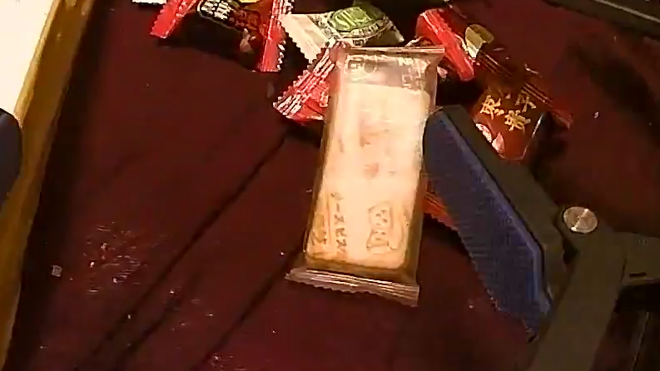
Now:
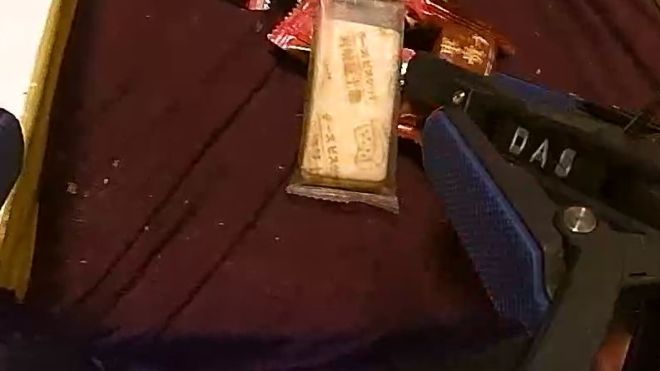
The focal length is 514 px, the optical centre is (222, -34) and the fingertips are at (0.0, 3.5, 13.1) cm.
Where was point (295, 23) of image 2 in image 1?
[306, 88]
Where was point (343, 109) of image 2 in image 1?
[356, 185]
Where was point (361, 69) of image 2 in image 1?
[380, 139]
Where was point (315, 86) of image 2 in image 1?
[327, 160]
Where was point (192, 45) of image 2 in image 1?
[194, 114]
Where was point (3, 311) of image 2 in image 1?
out of view
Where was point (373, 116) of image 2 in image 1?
[392, 194]
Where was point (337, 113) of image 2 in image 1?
[349, 191]
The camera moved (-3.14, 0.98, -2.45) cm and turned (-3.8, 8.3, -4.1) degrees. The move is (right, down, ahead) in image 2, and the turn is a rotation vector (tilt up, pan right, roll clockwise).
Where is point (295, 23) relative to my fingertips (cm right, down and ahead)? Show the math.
In image 1: (306, 88)
Lens distortion: small
Without the rotation = (306, 88) rotated by (3.8, -8.3, 4.1) degrees = (223, 54)
Disparity in x = 223 - 295 = -72 px
Pixels from centre = 223 - 222 = 1 px
Depth = (focal length * move right - pixels from centre * move ahead) / disparity = (514 * (-3.14) - 1 * (-2.45)) / (-72) = (-1613.96 - (-2.45)) / (-72) = -1611.51 / (-72) = 22.4 cm
Right of the camera = (x - centre x) * depth / focal length = (295 - 222) * 22.4 / 514 = 3.2 cm
Down from the camera = (y - centre y) * depth / focal length = (23 - (-34)) * 22.4 / 514 = 2.5 cm
Offset = (right, down, depth) - fingertips = (3.2, 2.5, 22.4) - (0.0, 3.5, 13.1) = (3.2, -1.0, 9.3) cm
If I closed now, would that point be between the fingertips? no
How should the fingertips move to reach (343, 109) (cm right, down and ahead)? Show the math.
In image 1: (356, 185)
Lens distortion: large, but it has little effect on this depth
Without the rotation = (356, 185) rotated by (3.8, -8.3, 4.1) degrees = (263, 147)
Disparity in x = 263 - 343 = -80 px
Pixels from centre = 263 - 222 = 41 px
Depth = (focal length * move right - pixels from centre * move ahead) / disparity = (514 * (-3.14) - 41 * (-2.45)) / (-80) = (-1613.96 - (-100.45)) / (-80) = -1513.51 / (-80) = 18.9 cm
Right of the camera: about 4.7 cm
Down from the camera: about 5.5 cm
Offset = (right, down, depth) - fingertips = (4.7, 5.5, 18.9) - (0.0, 3.5, 13.1) = (4.7, 2.0, 5.8) cm
If I closed now, would that point be between the fingertips? no
